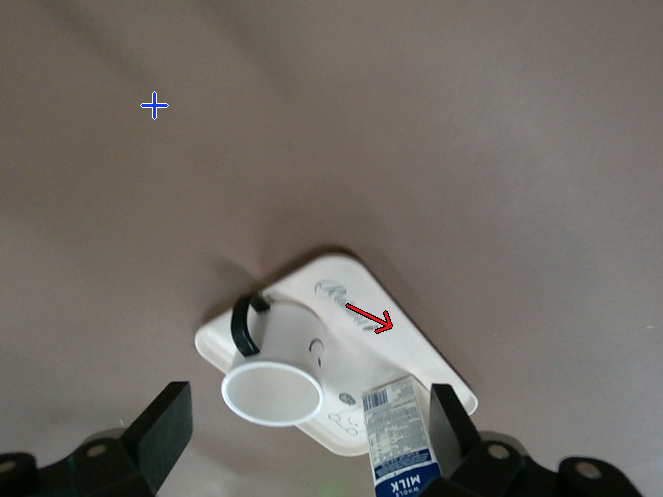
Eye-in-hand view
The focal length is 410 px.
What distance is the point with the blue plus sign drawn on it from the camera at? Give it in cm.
31.4
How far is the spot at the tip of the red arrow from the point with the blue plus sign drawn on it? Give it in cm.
30.4
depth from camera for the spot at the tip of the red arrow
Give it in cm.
43.4
